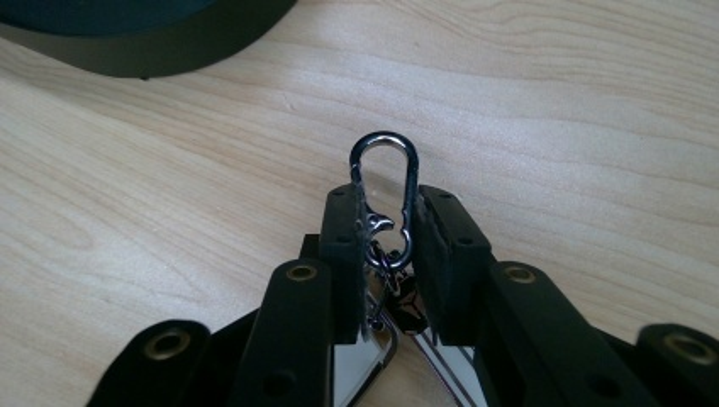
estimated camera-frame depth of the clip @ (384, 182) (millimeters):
138
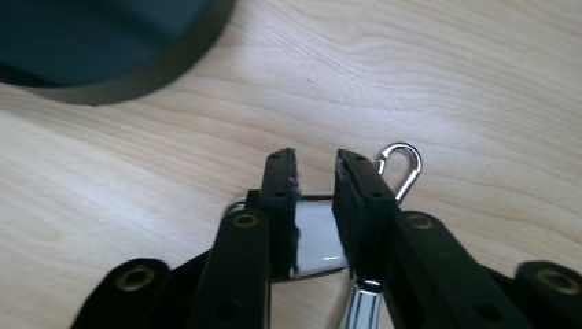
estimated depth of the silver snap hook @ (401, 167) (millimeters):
156
